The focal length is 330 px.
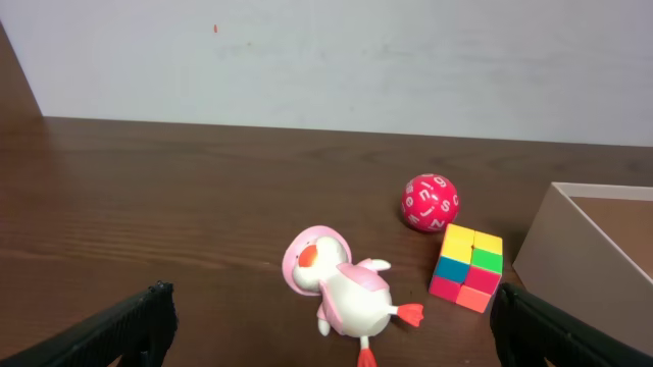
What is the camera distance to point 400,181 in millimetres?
472

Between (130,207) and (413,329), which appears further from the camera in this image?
(130,207)

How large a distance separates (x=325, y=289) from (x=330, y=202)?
0.17 metres

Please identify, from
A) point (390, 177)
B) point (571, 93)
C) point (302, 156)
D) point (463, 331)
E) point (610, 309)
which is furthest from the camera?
point (571, 93)

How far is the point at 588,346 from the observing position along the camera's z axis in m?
0.06

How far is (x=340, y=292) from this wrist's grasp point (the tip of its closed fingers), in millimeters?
162

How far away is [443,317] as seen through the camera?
0.28 meters

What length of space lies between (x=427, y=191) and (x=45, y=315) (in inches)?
14.09

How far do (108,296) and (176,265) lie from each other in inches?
2.30

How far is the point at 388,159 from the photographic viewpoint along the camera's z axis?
525 millimetres

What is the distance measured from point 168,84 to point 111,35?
0.348ft

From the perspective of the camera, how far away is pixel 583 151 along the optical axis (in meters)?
0.59

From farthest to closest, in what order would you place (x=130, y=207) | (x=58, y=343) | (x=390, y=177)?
1. (x=390, y=177)
2. (x=130, y=207)
3. (x=58, y=343)

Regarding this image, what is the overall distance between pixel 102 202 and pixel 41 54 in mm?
340

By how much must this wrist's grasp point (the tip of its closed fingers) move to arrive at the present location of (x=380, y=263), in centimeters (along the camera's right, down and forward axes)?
(4.2, 3.0, 17.3)

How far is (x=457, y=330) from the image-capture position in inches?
10.78

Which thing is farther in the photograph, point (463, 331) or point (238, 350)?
point (463, 331)

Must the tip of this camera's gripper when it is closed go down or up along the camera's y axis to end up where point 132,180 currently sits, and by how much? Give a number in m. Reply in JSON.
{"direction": "up", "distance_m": 0.038}

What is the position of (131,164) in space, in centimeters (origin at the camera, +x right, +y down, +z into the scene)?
(-28.8, -2.9, 47.8)

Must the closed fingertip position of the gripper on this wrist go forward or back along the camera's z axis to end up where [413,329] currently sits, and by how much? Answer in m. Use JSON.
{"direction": "forward", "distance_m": 0.178}

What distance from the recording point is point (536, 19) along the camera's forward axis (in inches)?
19.72

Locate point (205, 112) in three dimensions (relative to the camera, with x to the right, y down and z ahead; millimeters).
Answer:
(-223, -129, 595)

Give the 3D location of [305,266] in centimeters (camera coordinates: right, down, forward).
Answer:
(-2.0, 6.7, 27.2)

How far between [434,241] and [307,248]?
0.16 meters

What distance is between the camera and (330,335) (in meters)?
0.27

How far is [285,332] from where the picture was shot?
26.5cm

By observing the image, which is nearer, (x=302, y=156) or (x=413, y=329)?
(x=413, y=329)
